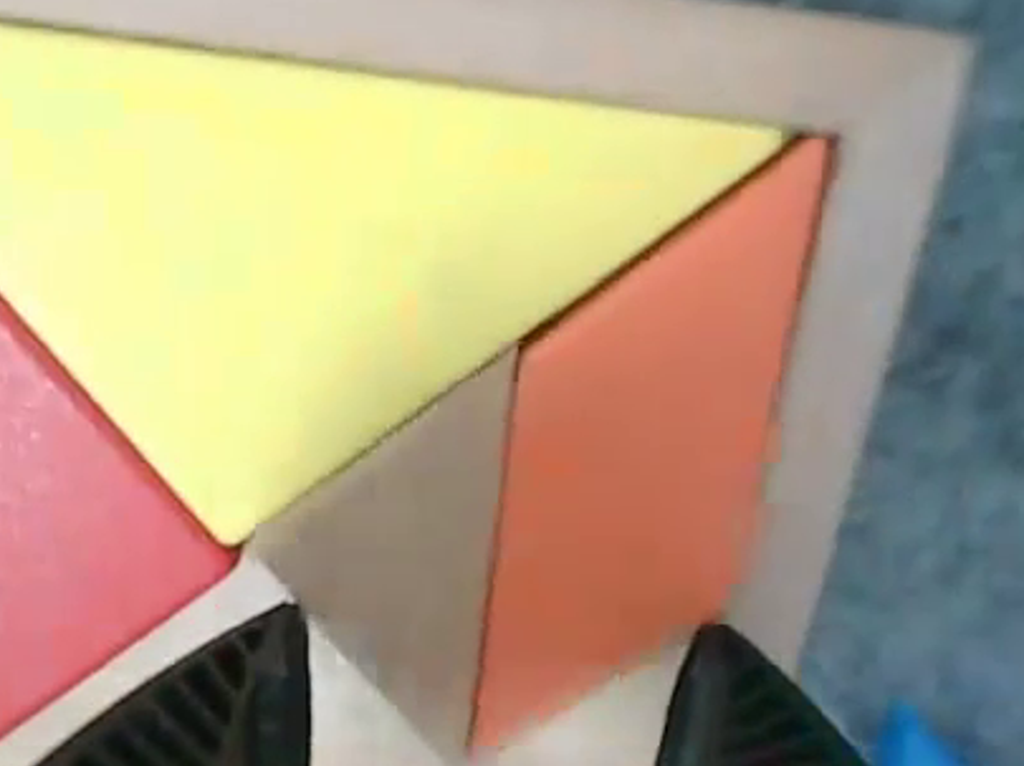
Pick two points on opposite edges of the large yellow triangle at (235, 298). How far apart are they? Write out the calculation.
True size ~ 4.7 cm
Endpoints: (205, 524), (267, 58)
Size in the image = sqrt((267 - 205)**2 + (524 - 58)**2) = 470 px
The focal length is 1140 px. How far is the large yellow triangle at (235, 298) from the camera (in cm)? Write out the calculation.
Depth = focal length * true size / size in the image = 1140 * 4.7 / 470 = 11.4 cm
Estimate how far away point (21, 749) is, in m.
0.140
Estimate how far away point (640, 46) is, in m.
0.104
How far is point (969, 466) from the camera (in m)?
0.126
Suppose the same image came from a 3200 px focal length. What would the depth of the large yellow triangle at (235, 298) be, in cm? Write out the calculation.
Depth = focal length * true size / size in the image = 3200 * 4.7 / 470 = 32.0 cm
